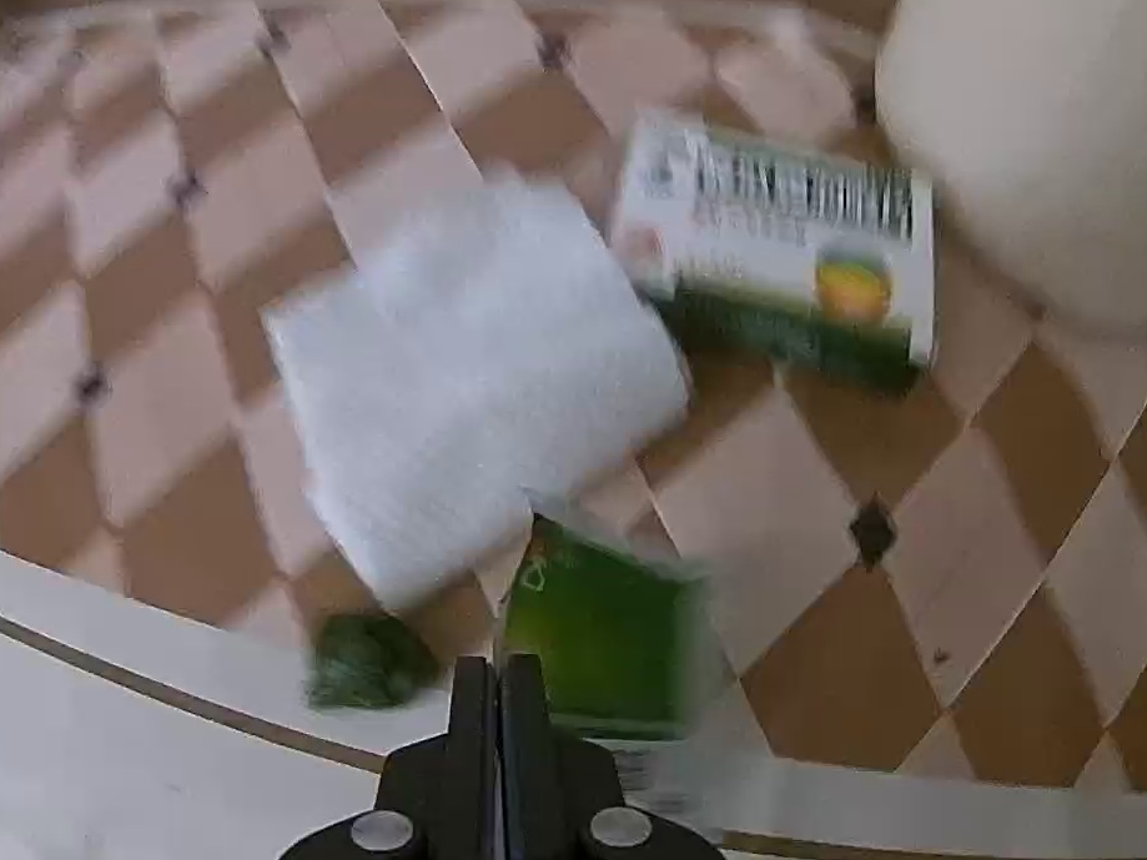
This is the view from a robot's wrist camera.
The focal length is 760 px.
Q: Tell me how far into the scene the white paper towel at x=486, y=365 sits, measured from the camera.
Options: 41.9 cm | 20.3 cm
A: 20.3 cm
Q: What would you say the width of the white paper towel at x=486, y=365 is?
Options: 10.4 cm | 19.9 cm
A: 10.4 cm
